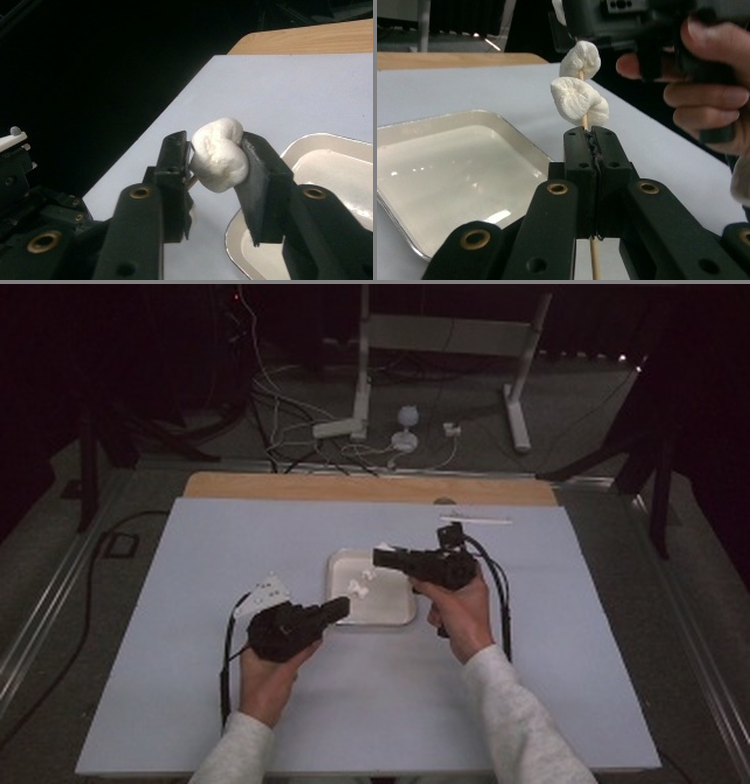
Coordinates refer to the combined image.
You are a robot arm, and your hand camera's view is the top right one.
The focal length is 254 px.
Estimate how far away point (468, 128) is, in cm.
29.2
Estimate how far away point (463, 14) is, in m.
2.09
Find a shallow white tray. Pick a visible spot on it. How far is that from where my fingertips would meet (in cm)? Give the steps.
Where the fingertips would meet: pixel (585, 157), depth ≈ 11.4 cm
Shallow white tray: pixel (433, 168), depth ≈ 23.1 cm
Forward = object depth − fingertip depth = 23.1 − 11.4 = 11.7 cm
Right of the fingertips ≈ -12.9 cm
Down from the fingertips ≈ 1.8 cm
Straight-line distance = √(forward² + right² + down²) = √(11.7² + (-12.9)² + 1.8²) = 17.5 cm
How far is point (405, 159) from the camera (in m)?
0.23
